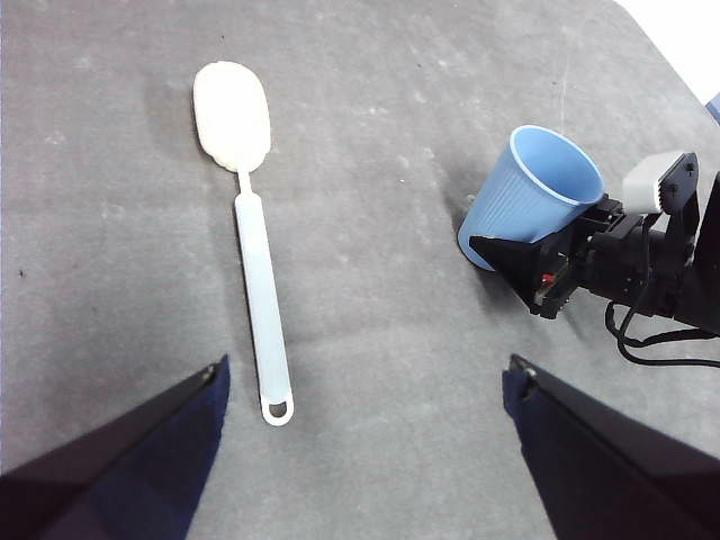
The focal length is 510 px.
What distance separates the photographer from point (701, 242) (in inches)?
12.13

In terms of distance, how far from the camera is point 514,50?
27.88 inches

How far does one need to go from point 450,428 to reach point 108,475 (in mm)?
307

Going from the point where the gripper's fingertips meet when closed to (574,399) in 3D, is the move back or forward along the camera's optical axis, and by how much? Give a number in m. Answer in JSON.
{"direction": "back", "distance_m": 0.029}

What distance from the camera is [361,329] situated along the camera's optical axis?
0.373m

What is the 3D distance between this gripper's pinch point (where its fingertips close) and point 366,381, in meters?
0.225

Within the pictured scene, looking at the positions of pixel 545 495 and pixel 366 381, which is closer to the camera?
pixel 545 495

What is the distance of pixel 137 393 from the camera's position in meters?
0.291

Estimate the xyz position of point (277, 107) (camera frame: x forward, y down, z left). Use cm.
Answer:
(46.5, -14.9, 8.3)

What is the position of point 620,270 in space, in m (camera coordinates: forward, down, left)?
(0.346, 0.000, -0.169)

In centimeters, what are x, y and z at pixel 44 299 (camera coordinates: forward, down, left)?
(29.9, 1.7, 18.9)

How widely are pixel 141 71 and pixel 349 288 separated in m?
0.250

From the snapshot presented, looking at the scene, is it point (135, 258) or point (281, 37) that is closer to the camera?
point (135, 258)

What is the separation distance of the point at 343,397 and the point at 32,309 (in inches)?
7.55

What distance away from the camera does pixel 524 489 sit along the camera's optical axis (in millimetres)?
357

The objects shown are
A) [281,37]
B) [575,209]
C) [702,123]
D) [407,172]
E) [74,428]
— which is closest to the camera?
[74,428]

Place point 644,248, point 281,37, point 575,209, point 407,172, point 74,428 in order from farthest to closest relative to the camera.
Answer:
point 281,37, point 407,172, point 575,209, point 644,248, point 74,428

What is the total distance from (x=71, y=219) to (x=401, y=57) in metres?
0.404

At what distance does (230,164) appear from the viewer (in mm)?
389

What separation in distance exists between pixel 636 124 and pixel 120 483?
0.813 metres

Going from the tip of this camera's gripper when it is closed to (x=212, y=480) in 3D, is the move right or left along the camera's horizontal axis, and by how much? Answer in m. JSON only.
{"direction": "left", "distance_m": 0.086}

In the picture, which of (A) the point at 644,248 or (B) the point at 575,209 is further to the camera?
(B) the point at 575,209

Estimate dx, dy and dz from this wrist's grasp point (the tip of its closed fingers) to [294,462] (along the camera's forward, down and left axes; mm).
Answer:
(173, 88, 44)

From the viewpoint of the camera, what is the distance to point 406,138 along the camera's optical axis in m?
0.513

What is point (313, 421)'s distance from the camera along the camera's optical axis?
0.323m

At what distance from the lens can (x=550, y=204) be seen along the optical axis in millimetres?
375

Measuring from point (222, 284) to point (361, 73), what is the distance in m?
0.306
